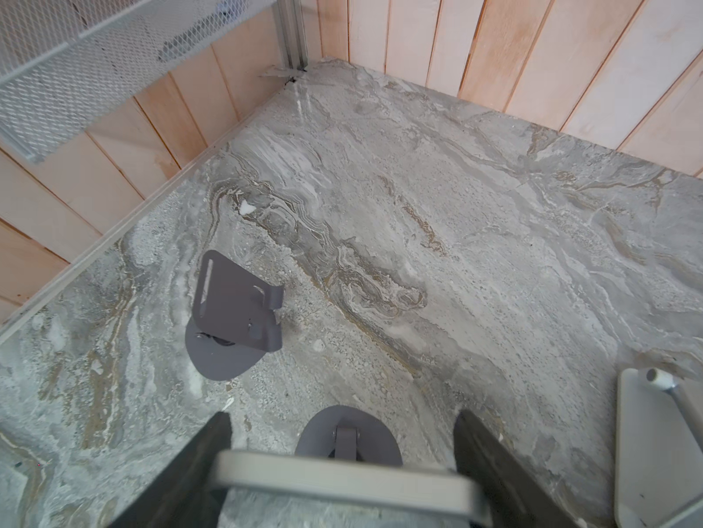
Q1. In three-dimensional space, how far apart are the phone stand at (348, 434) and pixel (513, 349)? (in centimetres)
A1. Approx. 15.8 centimetres

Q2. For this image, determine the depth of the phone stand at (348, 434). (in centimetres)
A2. Approx. 22.5 centimetres

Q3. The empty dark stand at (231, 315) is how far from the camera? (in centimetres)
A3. Approx. 22.2 centimetres

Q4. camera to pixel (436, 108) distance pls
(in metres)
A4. Approx. 0.419 metres

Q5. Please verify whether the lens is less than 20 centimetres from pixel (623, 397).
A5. No

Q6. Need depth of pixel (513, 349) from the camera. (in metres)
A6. Approx. 0.264 metres

